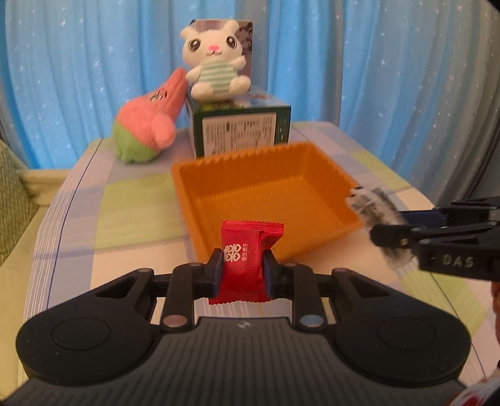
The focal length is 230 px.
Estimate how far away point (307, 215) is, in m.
0.384
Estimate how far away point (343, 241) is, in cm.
34.5
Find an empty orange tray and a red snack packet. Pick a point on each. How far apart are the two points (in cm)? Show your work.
Empty orange tray: at (266, 190), depth ≈ 42.4 cm
Red snack packet: at (247, 250), depth ≈ 14.2 cm
Offset across the image ≈ 5.9 cm
Depth offset = 42.4 - 14.2 = 28.2 cm
Distance = sqrt(offset across the image^2 + depth offset^2) = sqrt(5.9^2 + 28.2^2) = 28.8 cm
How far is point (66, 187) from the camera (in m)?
0.413
